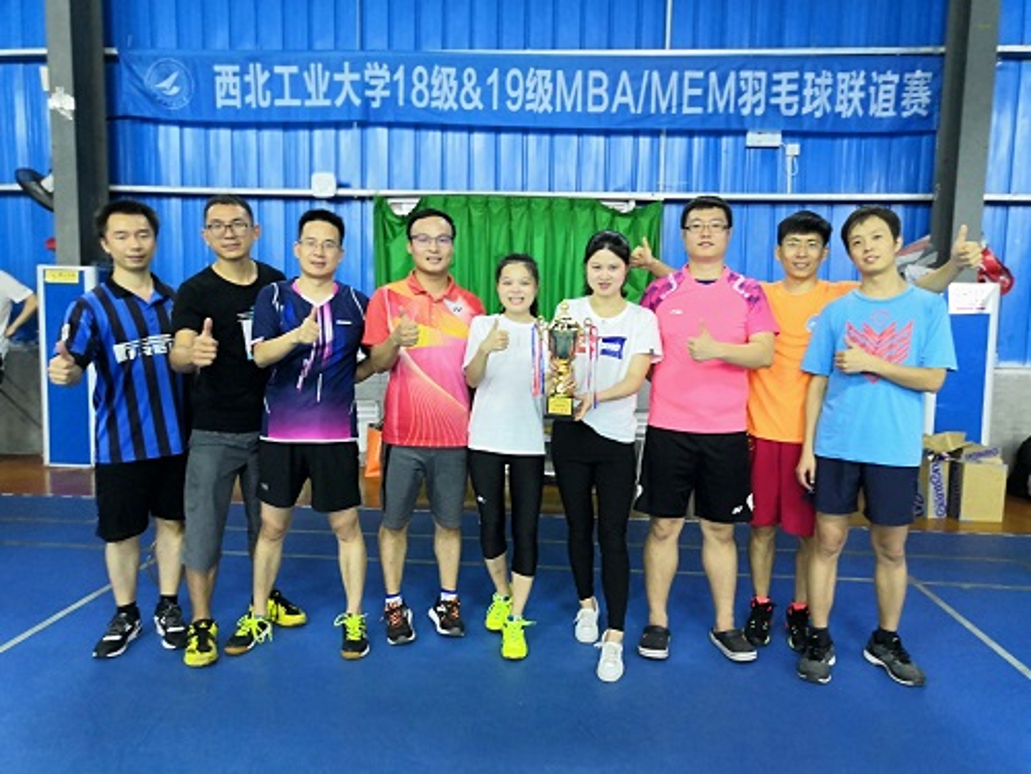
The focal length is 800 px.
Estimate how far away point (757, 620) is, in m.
3.34
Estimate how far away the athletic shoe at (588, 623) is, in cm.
339.1
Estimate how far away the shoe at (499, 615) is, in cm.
350.0
